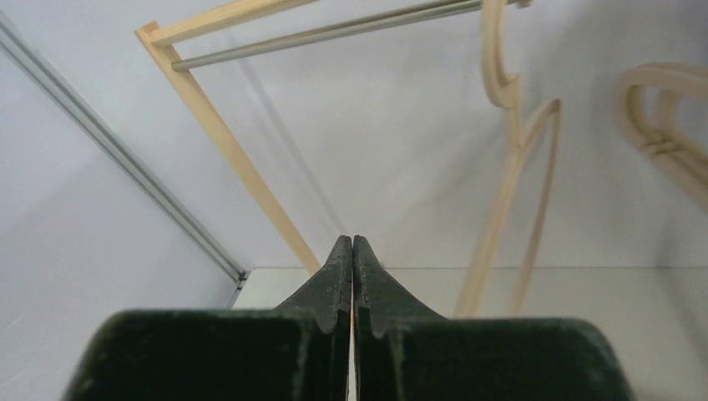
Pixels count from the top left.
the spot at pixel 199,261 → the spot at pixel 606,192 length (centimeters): 87
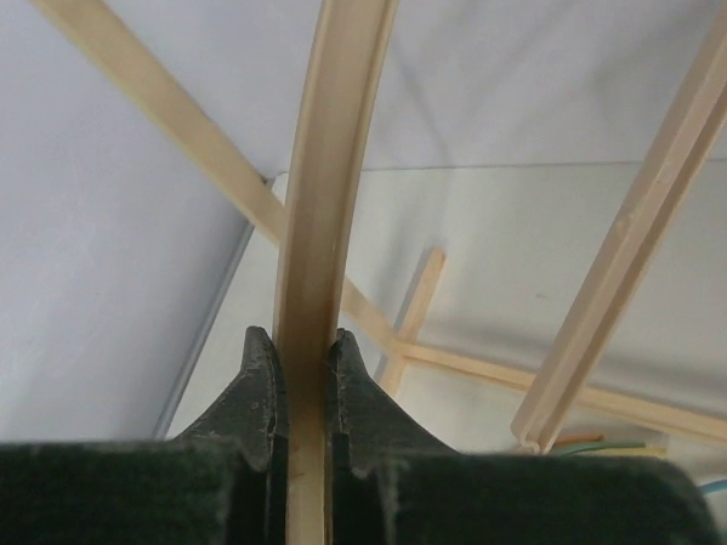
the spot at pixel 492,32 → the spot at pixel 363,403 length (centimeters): 50
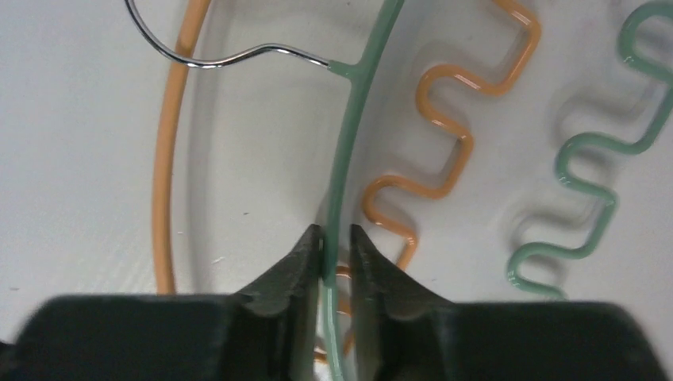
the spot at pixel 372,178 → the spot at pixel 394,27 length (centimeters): 6
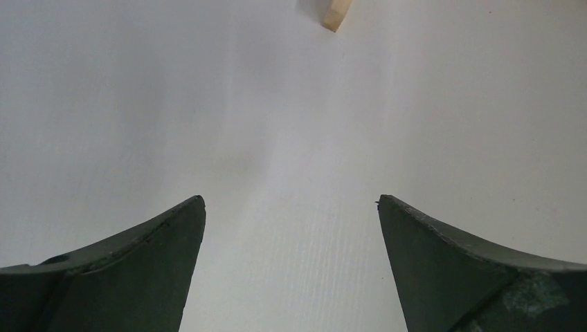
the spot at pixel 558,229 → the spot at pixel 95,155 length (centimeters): 36
